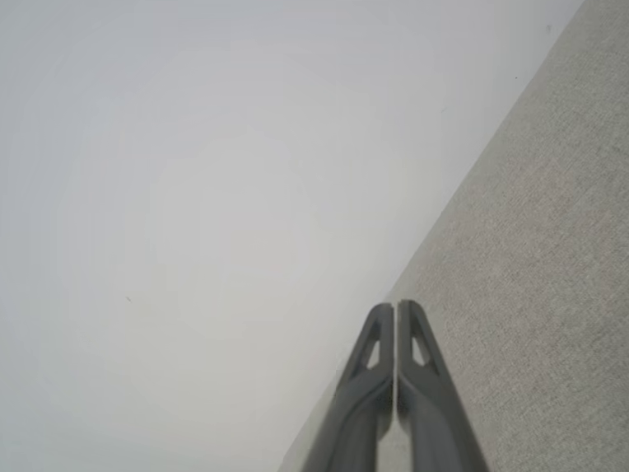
how far is it pixel x=591, y=328 to pixel x=531, y=343
[a] 0.023 m
[b] 0.039 m
[b] 0.039 m
how far is it pixel x=461, y=371 to pixel x=475, y=401
[a] 0.045 m
[b] 0.027 m
[c] 0.016 m
[b] 0.027 m
how far is it pixel x=620, y=231 to pixel x=603, y=462
[a] 0.291 m
[b] 0.106 m
[c] 0.064 m
[d] 0.176 m
[b] 0.106 m
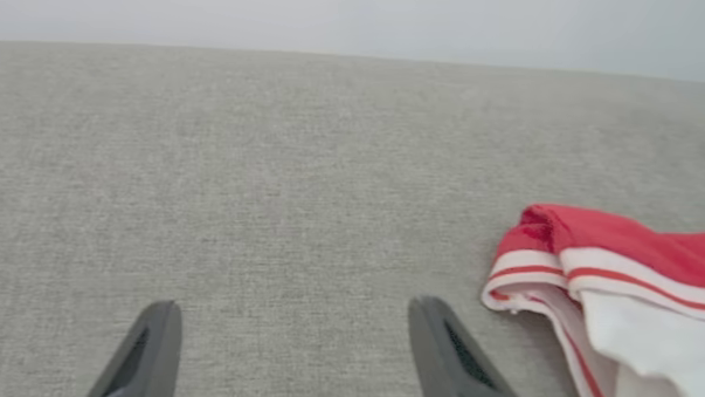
how far is it pixel x=69, y=137 to pixel x=641, y=32
[a] 1.223 m
[b] 0.557 m
[b] 0.557 m
how far is it pixel x=601, y=330 to pixel x=67, y=367
[a] 0.320 m
[b] 0.165 m
[b] 0.165 m
how far is it pixel x=221, y=186 to pixel x=254, y=281
[a] 0.059 m
[b] 0.042 m
[a] 0.059 m
